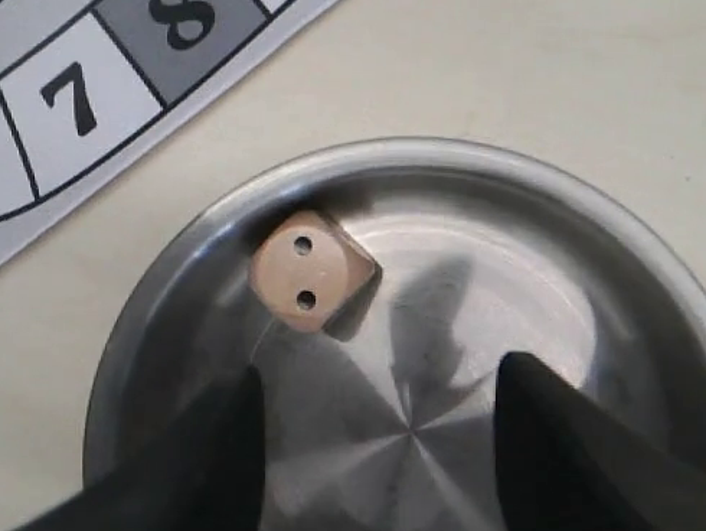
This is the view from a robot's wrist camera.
Prompt: need width of the pale beige die at x=309, y=270
Roughly is fine. Reply in plain English.
Response: Just about 0.03 m.

Prompt: Can you tell how far the pale beige die at x=309, y=270 is from the camera? Roughly is fine. Reply in plain English.
Response: Depth: 0.20 m.

Prompt: For this image, determine the depth of the steel bowl at x=503, y=256. Roughly is fine. Reply in plain English.
Response: It's 0.22 m away.

